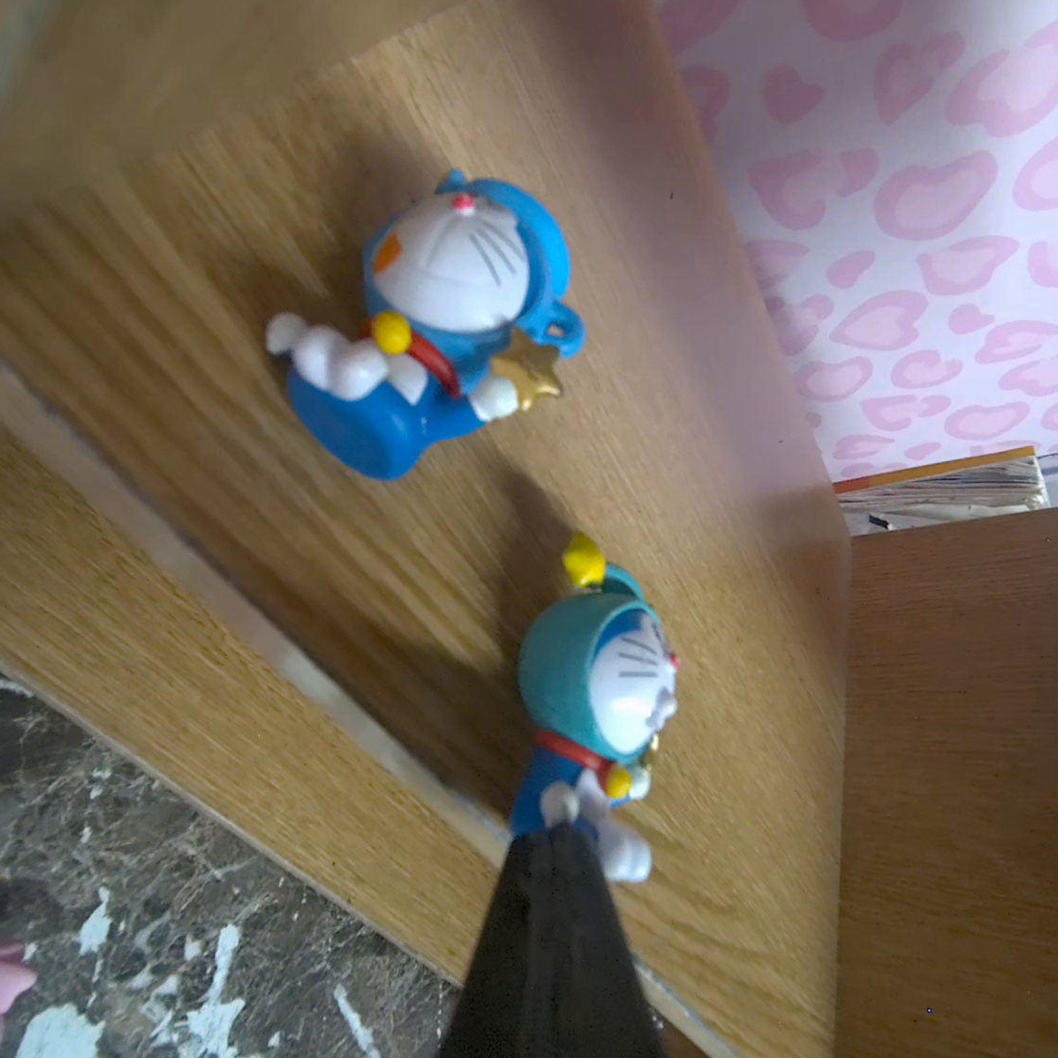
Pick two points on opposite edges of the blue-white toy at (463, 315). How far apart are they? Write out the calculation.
Actual size ≈ 4.8 cm
Opposite edges: (315, 436), (562, 236)
Size in the image = √((562 - 315)² + (436 - 236)²) = 318 px
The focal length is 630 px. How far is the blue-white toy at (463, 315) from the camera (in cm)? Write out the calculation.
Depth = focal length · actual size / size in the image = 630 · 4.8 / 318 = 9.5 cm
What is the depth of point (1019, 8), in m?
0.342
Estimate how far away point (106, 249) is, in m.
0.074
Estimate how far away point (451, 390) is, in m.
0.089
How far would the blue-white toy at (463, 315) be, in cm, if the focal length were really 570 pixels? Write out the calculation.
Depth = focal length · actual size / size in the image = 570 · 4.8 / 318 = 8.6 cm
